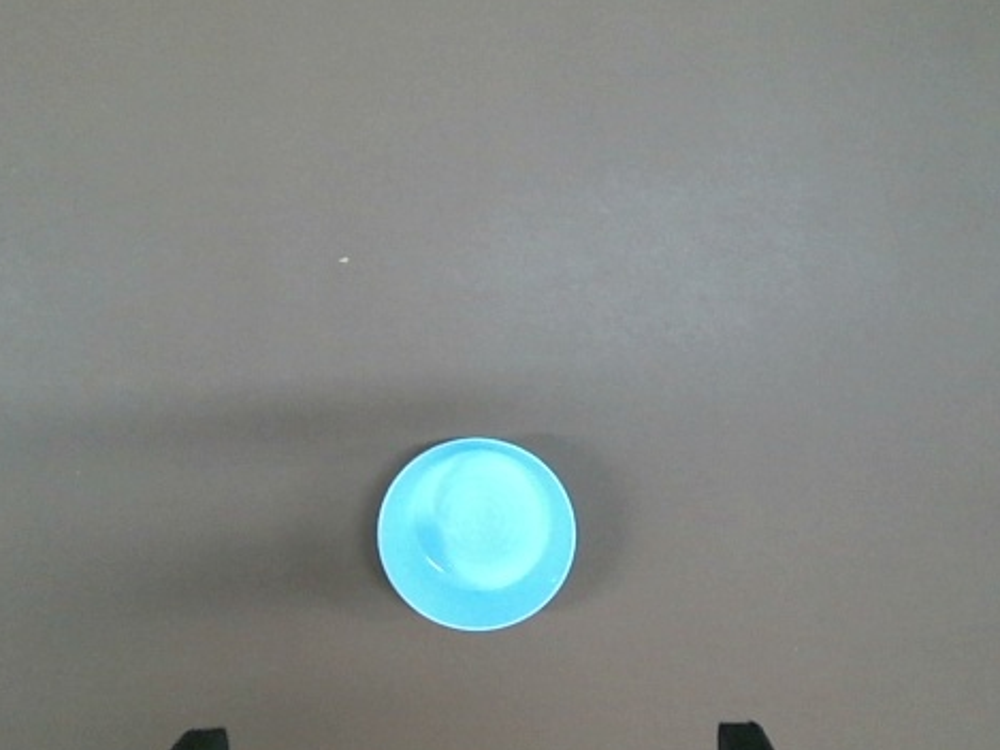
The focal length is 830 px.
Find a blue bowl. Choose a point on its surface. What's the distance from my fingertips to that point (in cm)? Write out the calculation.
Where the fingertips would meet: pixel (475, 740), depth ≈ 16.4 cm
Blue bowl: pixel (474, 520), depth ≈ 54.4 cm
Ahead = object depth - fingertip depth = 54.4 - 16.4 = 38.0 cm
Right of the fingertips ≈ -2.6 cm
Down from the fingertips ≈ -0.7 cm
Total distance = √(ahead² + right² + down²) = √(38.0² + (-2.6)² + (-0.7)²) = 38.1 cm
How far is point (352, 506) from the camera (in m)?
0.545
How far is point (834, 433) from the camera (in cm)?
54.3
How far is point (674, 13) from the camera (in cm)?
50.9
